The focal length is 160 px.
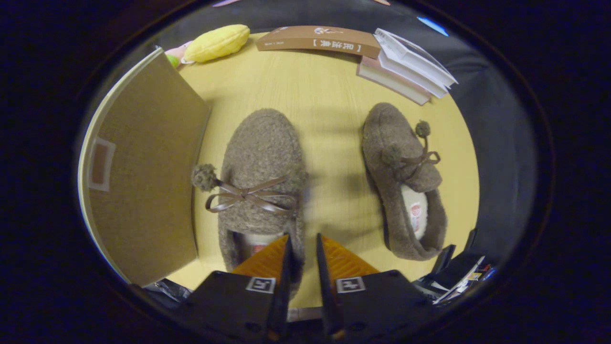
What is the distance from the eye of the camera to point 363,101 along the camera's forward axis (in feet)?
0.743

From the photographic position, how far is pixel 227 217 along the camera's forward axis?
0.124 meters

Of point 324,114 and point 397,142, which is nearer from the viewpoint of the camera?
point 397,142

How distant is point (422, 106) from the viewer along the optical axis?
245 millimetres

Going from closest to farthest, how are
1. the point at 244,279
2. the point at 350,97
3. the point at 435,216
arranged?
the point at 244,279
the point at 435,216
the point at 350,97

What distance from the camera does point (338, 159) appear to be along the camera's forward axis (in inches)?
8.11

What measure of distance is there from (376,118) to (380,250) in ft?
0.679

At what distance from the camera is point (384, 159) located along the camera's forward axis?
145 millimetres

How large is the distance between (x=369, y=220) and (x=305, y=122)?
7.16 inches

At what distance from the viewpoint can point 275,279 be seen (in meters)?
0.069

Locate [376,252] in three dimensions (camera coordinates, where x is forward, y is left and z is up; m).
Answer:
(0.191, -0.100, -0.124)

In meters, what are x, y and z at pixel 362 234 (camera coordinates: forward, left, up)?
(0.193, -0.073, -0.088)

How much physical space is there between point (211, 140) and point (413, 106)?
38.1 cm

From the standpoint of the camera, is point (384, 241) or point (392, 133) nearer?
point (392, 133)

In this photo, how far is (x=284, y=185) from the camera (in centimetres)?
13.5

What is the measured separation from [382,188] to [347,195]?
0.163 feet

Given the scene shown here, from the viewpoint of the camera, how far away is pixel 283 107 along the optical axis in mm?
212

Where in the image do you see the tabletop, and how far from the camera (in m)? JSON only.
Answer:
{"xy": [330, 110], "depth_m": 0.218}
